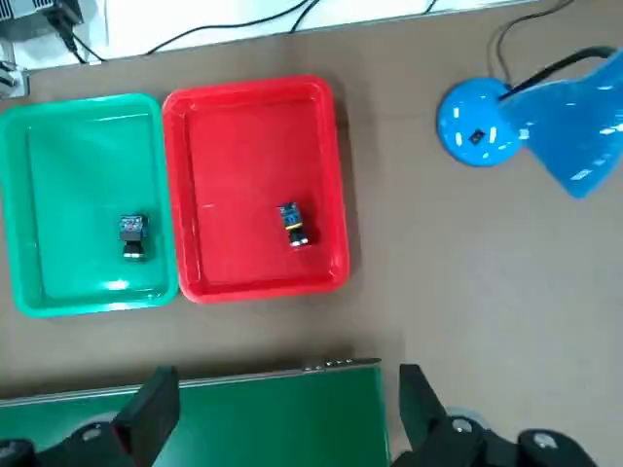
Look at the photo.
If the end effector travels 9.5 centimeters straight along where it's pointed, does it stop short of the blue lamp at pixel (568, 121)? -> yes
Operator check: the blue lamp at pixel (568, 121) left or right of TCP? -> right
